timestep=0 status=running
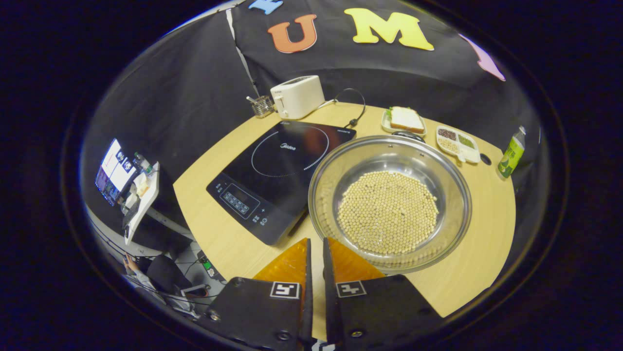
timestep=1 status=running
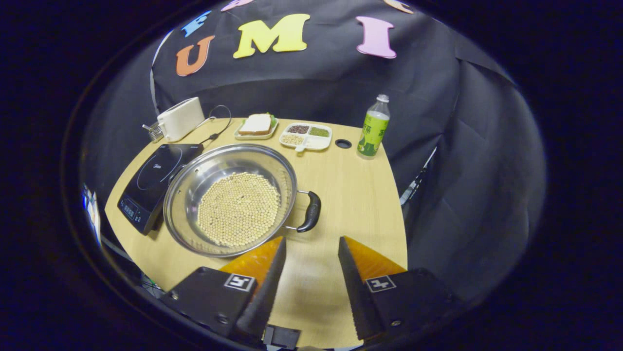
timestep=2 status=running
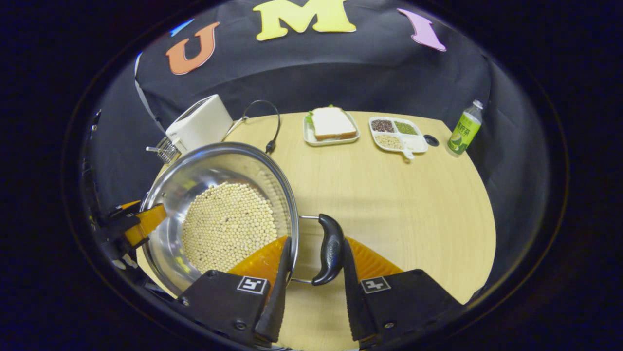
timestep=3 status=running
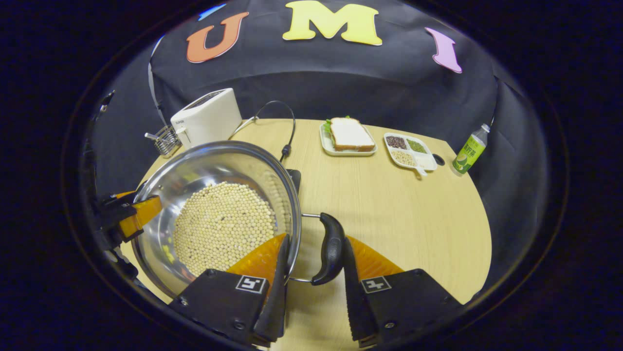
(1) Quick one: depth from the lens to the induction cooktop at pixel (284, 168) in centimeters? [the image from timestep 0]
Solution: roughly 32.3 cm
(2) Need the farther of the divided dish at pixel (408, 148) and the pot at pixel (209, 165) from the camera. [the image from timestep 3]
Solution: the divided dish
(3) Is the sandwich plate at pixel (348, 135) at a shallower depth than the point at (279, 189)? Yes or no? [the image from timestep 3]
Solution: no
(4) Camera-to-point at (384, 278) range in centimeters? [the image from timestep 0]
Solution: roughly 6.5 cm
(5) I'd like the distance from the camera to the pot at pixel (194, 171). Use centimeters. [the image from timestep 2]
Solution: roughly 20.9 cm
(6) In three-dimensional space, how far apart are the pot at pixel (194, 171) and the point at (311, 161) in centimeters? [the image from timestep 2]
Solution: roughly 25.5 cm
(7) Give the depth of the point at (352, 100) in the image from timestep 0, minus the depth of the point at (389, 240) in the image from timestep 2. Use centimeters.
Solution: 41.2 cm
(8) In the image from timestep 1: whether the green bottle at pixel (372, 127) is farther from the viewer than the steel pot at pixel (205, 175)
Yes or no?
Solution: yes
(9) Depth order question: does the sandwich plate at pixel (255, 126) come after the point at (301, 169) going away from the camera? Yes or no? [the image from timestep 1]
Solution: yes
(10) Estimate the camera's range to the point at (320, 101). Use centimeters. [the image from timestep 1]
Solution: roughly 63.2 cm
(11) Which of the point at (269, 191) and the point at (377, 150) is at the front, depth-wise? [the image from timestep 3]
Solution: the point at (269, 191)
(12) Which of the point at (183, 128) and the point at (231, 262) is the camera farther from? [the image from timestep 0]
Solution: the point at (183, 128)
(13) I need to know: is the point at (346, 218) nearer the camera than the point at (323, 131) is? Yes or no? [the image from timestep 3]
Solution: yes
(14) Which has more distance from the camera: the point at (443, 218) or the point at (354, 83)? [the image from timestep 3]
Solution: the point at (354, 83)
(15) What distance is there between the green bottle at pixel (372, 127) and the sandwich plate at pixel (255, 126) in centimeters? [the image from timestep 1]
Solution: roughly 38.0 cm
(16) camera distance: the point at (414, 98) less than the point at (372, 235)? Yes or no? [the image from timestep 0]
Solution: no
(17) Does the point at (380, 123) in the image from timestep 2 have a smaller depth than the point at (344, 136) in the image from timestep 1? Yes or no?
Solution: yes
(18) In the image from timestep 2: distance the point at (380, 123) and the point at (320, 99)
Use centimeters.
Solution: roughly 28.1 cm
